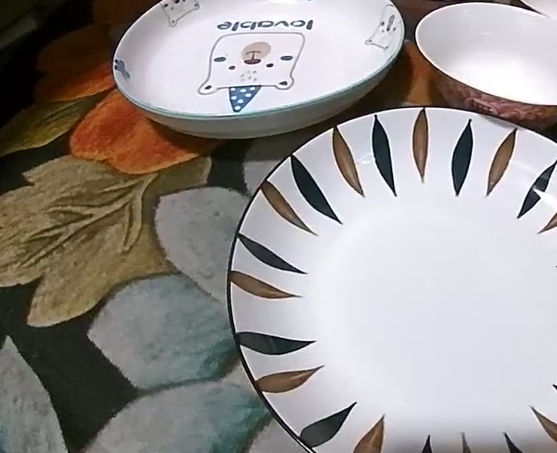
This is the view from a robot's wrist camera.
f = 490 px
1. What's the depth to the surface at <495, 15>?
(A) 17.9 centimeters
(B) 11.3 centimeters
(C) 7.2 centimeters
(D) 28.3 centimeters
D
2. From this vantage point, how far off is the surface at <297, 268>?
(A) 43.7 centimeters
(B) 5.9 centimeters
(C) 11.5 centimeters
(D) 22.4 centimeters
D
3. quick check: the surface at <274, 327> or the surface at <25, 339> closer to cam?
(A) the surface at <25, 339>
(B) the surface at <274, 327>
B
4. depth of the surface at <525, 175>
(A) 15.0 centimeters
(B) 23.9 centimeters
B
5. Work out how much farther the surface at <399, 77> lies from the camera than the surface at <52, 359> does.
(A) 4.6 centimeters
(B) 9.0 centimeters
(C) 1.2 centimeters
(D) 2.3 centimeters
B
